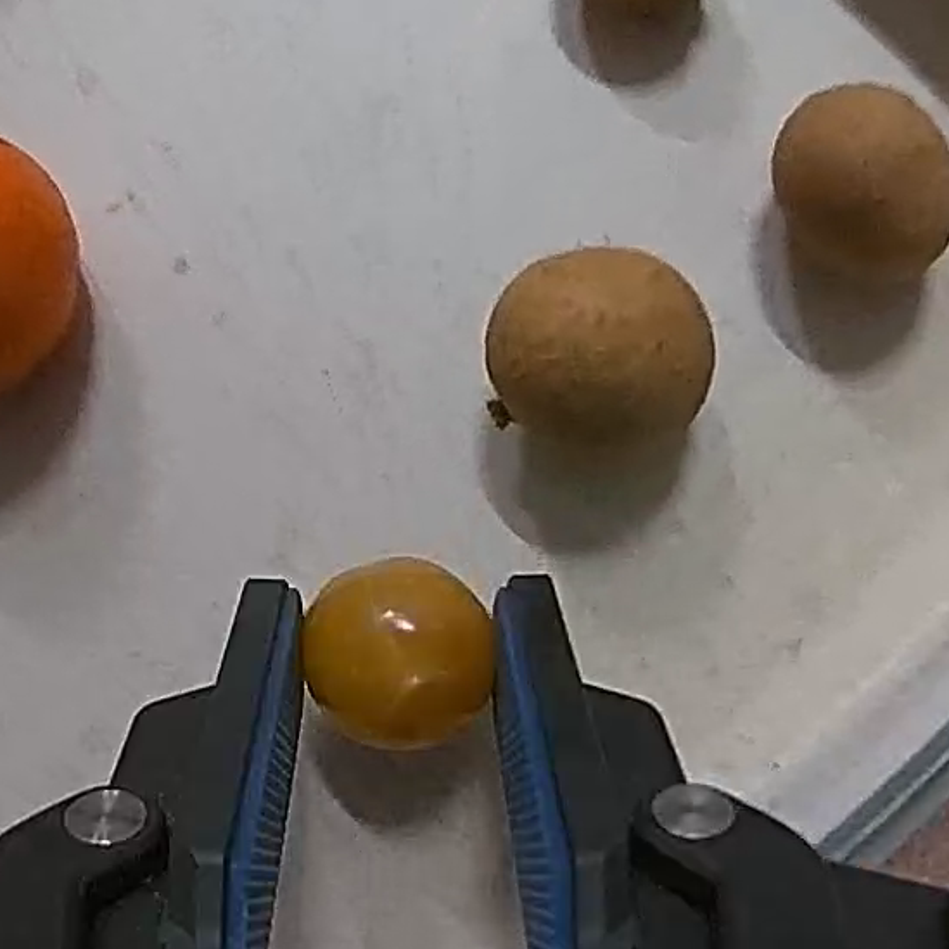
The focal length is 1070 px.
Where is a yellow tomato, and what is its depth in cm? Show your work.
Position in the image: (393, 636)
Edges: (397, 559), (397, 749)
Span in pixels = 749 - 559 = 190 px
Real span ~ 2.2 cm
Distance = focal length * real span / span in pixels = 1070 * 2.2 / 190 = 12.4 cm
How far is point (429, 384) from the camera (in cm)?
14.3
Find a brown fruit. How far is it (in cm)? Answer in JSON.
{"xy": [863, 170], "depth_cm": 11.6}
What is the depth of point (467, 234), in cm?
14.6
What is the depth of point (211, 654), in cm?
14.2
